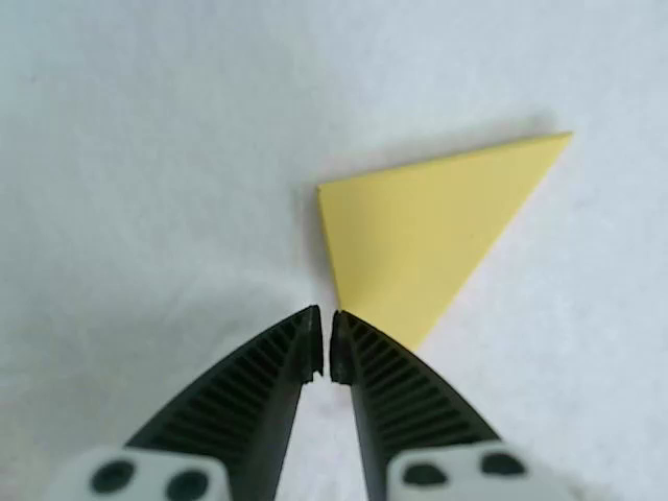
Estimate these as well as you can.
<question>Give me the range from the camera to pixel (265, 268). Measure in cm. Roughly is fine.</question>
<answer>Somewhere near 15 cm.</answer>
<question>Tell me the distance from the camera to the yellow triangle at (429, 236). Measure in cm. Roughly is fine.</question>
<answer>I'd say 14 cm.</answer>
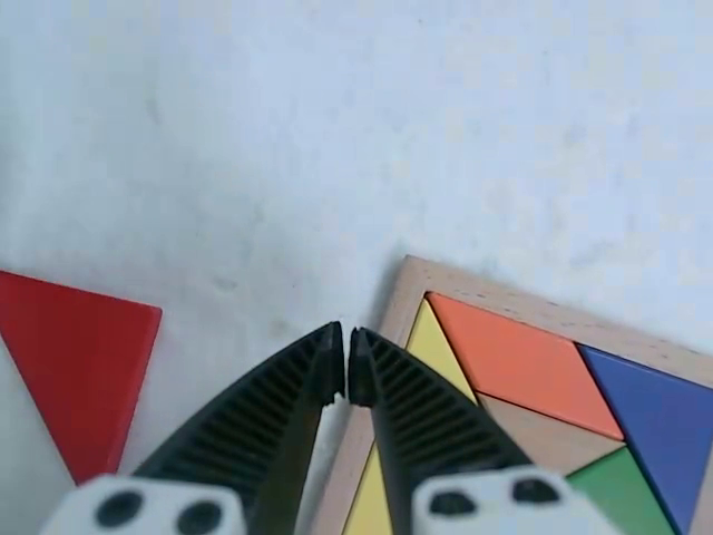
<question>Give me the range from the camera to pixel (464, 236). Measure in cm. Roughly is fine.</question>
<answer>Somewhere near 18 cm.</answer>
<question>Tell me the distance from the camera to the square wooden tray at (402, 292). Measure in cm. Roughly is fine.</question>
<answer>I'd say 17 cm.</answer>
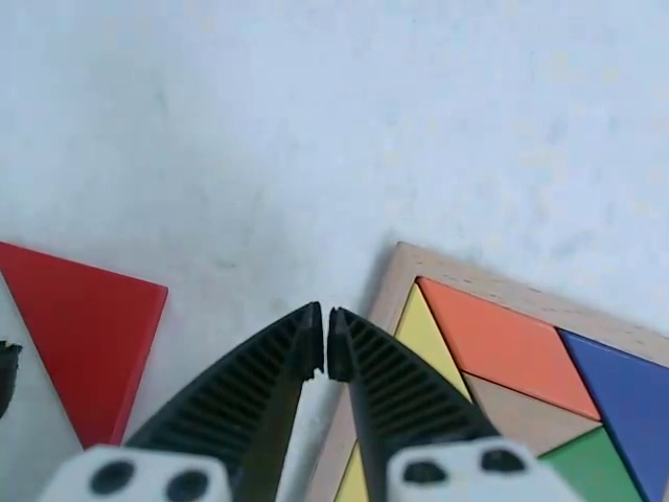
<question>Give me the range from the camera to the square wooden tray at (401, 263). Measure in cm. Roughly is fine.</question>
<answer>Somewhere near 17 cm.</answer>
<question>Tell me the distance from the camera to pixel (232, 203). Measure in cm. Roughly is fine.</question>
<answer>I'd say 19 cm.</answer>
